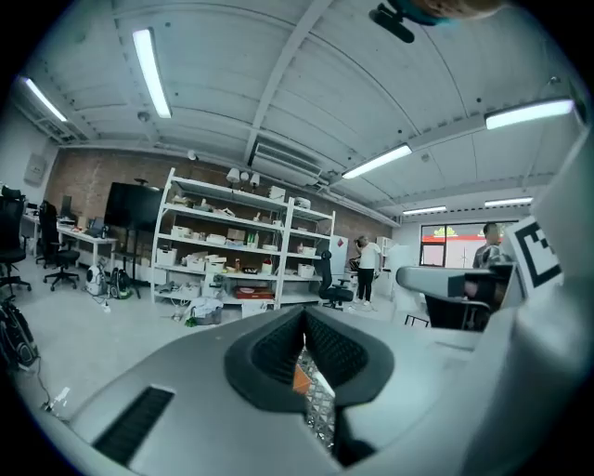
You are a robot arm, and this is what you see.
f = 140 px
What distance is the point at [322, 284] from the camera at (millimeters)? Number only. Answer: 2332
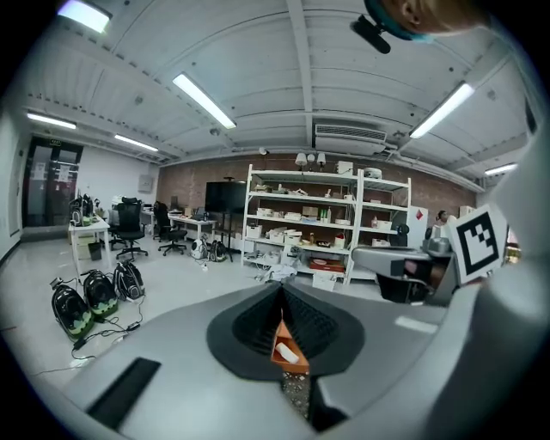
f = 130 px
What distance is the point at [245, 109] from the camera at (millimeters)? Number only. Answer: 1896
